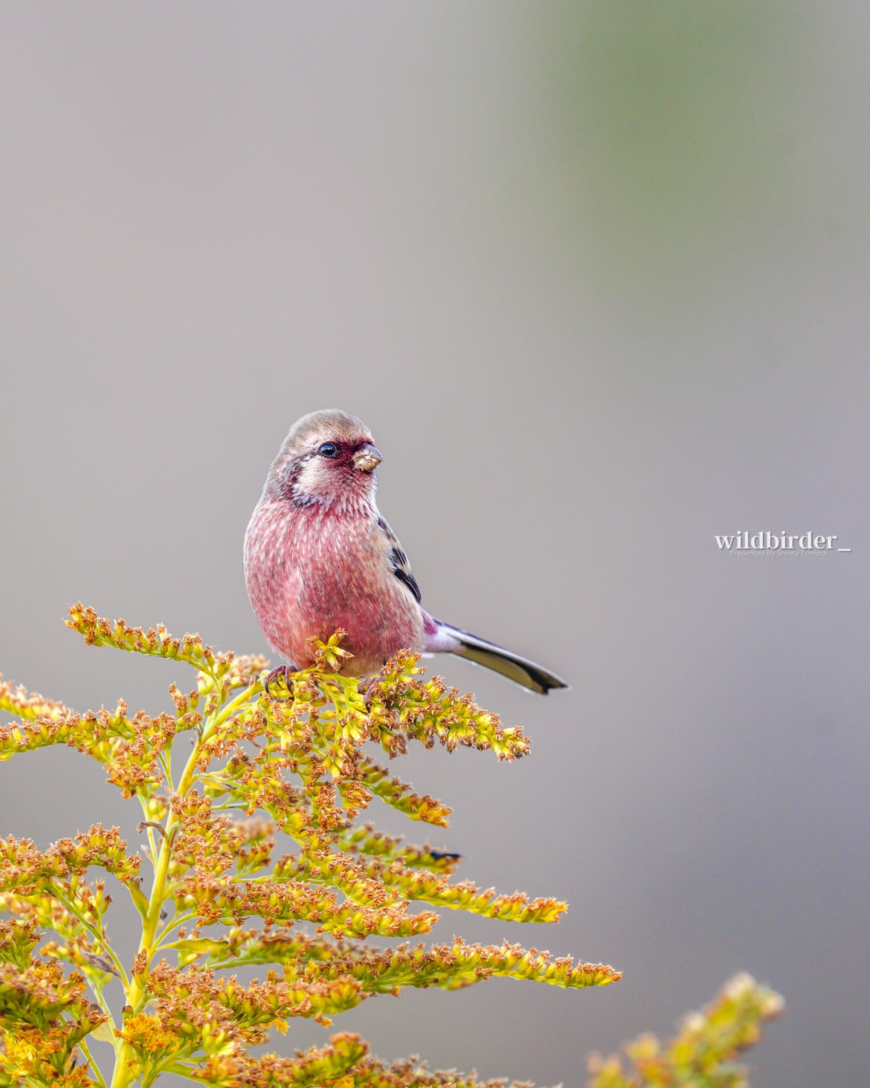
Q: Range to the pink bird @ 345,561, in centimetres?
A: 41.2
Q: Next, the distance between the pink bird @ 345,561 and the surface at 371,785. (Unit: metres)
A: 0.088
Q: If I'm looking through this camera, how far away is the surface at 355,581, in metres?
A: 0.411
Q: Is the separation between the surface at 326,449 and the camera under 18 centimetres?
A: No.
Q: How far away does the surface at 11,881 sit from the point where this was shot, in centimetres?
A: 30.6
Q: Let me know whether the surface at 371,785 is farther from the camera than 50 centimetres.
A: No.
